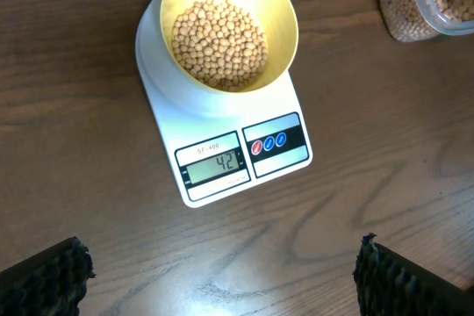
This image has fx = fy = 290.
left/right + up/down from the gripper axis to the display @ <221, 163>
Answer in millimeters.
Left: 4mm, down: 61mm
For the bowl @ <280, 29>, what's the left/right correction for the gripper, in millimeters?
Right: 52mm
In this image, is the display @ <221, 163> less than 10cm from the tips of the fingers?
No
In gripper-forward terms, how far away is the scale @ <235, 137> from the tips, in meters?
0.202m
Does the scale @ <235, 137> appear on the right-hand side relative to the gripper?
Yes
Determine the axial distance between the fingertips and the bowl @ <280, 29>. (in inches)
8.7in
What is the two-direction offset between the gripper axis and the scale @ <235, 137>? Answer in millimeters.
Right: 11mm, down: 38mm
